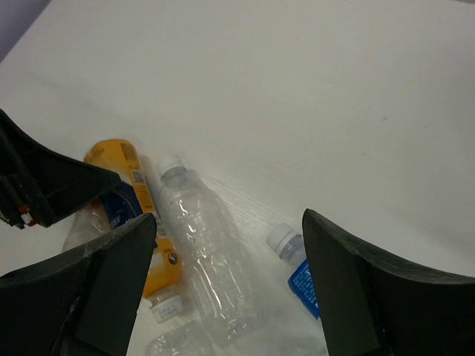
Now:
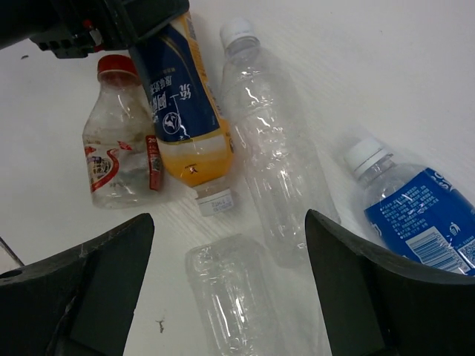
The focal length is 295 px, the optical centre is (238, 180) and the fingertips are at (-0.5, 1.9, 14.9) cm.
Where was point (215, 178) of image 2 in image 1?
[162, 287]
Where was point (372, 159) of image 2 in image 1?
[285, 240]
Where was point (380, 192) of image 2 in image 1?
[297, 264]
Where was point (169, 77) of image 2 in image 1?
[118, 216]
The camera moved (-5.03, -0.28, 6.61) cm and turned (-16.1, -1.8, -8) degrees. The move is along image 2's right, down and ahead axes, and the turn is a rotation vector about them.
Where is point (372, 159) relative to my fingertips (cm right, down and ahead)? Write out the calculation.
Same point in image 1: (285, 240)
Lens distortion: small
With the camera's turn undone = (285, 240) rotated by (16.1, 1.8, 8) degrees = (291, 163)
Shift in x = 291 - 372 = -81 px
Pixels from centre = 291 - 238 = 53 px
Depth = (focal length × move right - pixels from centre × move ahead) / shift = (295 × (-5.03) - 53 × 6.61) / (-81) = (-1483.85 - 350.33) / (-81) = -1834.18 / (-81) = 22.6 cm
Right of the camera = (x - centre x) × depth / focal length = (372 - 238) × 22.6 / 295 = 10.3 cm
Down from the camera = (y - centre y) × depth / focal length = (159 - 180) × 22.6 / 295 = -1.6 cm
From the fingertips = (right, down, depth) - fingertips = (10.3, -1.6, 22.6) - (-0.5, 1.9, 14.9) = (10.8, -3.5, 7.7) cm
Between the fingers? no
